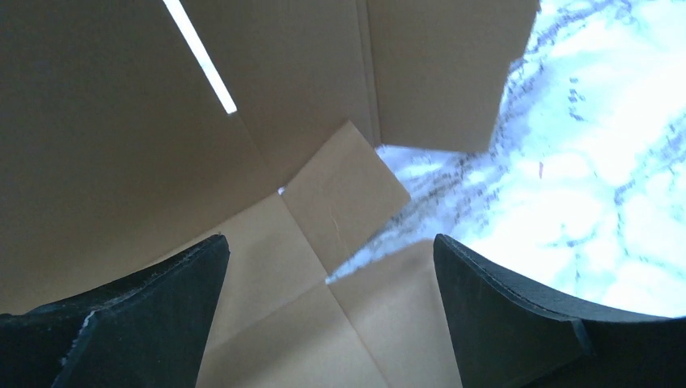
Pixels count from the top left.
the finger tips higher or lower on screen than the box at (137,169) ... lower
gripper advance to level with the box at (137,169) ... 0.021 metres
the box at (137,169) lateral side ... left
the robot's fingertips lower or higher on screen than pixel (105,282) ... higher
